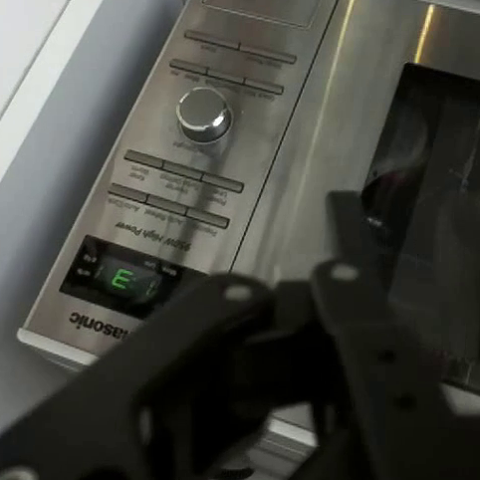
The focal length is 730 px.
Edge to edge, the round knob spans 2.9 centimeters.
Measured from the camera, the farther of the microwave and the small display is the microwave.
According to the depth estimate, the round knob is 38.9 centimeters from the camera.
